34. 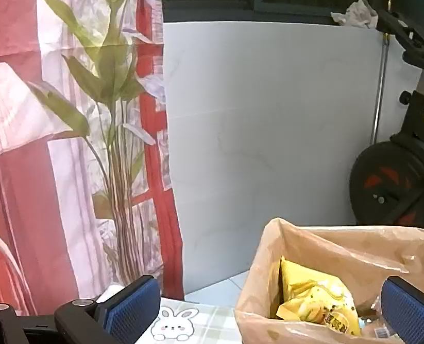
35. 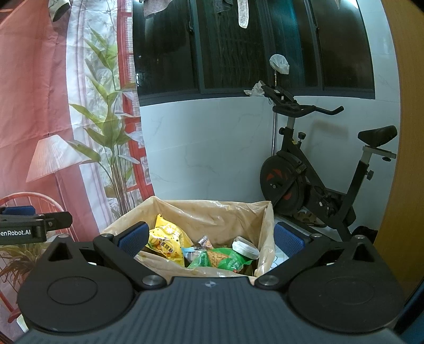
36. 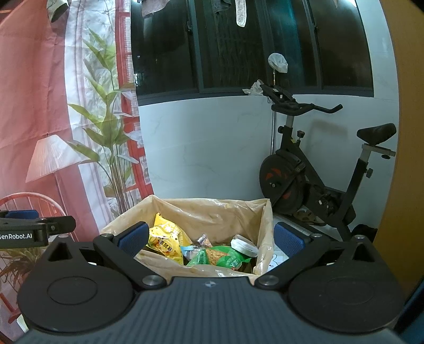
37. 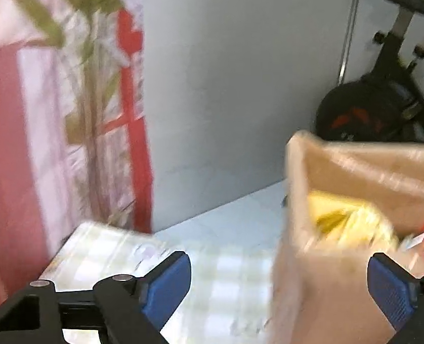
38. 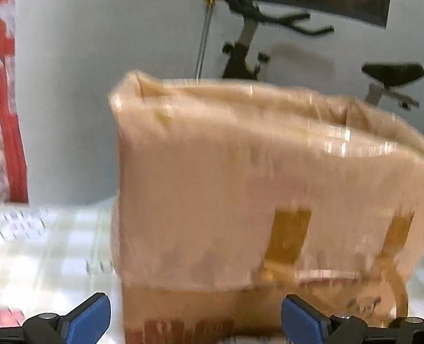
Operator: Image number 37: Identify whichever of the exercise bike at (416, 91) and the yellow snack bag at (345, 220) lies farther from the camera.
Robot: the exercise bike
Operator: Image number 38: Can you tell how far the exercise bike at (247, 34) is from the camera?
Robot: ~50.9in
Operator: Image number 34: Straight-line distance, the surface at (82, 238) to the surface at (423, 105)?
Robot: ~46.8in
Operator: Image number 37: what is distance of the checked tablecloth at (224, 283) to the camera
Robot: ~19.5in
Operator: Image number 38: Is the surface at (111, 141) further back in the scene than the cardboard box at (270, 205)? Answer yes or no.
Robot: yes
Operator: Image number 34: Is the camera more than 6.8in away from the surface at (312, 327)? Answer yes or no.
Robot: yes
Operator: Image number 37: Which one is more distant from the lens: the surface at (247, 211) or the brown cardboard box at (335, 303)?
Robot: the surface at (247, 211)
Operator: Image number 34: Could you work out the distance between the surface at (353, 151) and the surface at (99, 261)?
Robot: ~51.8in
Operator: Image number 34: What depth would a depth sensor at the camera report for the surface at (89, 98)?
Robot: ~25.0in
